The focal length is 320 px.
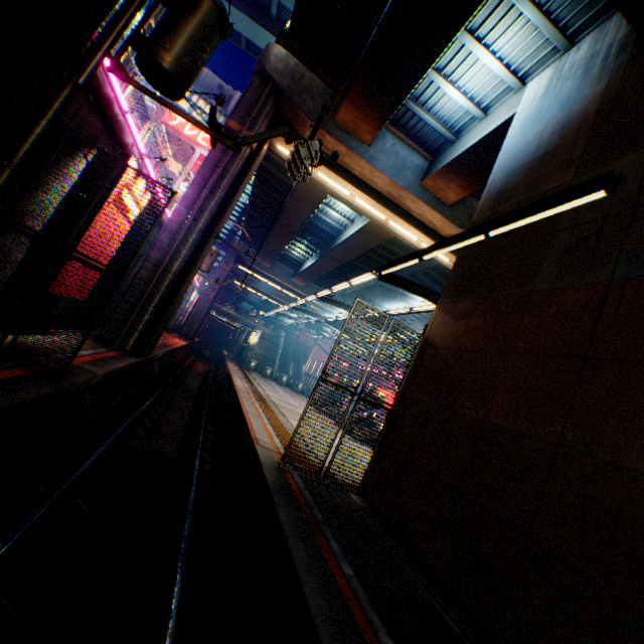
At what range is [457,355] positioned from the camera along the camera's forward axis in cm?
814

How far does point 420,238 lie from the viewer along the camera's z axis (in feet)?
63.0

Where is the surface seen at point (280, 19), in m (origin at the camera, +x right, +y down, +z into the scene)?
(-3.88, -28.11, 29.94)

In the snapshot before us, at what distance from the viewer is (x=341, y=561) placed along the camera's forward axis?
4902 millimetres

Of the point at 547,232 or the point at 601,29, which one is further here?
the point at 601,29

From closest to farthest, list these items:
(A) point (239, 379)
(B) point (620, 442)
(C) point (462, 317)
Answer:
(B) point (620, 442), (C) point (462, 317), (A) point (239, 379)

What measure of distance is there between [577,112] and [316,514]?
11.8 meters

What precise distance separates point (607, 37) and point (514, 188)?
4603 millimetres

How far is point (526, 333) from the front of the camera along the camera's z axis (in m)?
6.62

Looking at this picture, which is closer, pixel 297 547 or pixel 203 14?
pixel 297 547

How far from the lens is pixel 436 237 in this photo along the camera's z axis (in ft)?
62.1

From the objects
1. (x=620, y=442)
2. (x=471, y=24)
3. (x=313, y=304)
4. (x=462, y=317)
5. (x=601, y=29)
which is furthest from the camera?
(x=313, y=304)

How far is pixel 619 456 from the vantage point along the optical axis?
4379 millimetres

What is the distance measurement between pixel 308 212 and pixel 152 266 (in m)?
15.0

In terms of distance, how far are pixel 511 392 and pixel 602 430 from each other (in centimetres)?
165

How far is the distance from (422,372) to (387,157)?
12.3 m

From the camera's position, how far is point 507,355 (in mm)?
6785

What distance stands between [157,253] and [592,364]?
1458 centimetres

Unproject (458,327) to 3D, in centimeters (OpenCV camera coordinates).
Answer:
(365, 15, 862)

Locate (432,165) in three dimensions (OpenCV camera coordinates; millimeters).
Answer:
(5689, -8079, 16625)

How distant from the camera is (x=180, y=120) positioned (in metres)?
64.8

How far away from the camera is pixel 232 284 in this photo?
7975 cm
